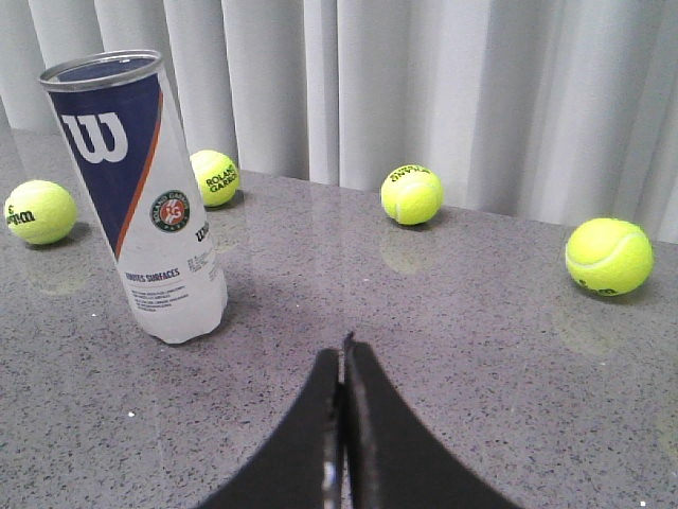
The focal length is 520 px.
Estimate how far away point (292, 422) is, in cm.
8.2
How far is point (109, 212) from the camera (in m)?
0.34
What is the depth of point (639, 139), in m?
0.55
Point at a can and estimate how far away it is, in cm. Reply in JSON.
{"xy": [113, 106], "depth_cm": 30.2}
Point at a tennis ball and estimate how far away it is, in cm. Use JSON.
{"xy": [40, 211], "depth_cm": 52.8}
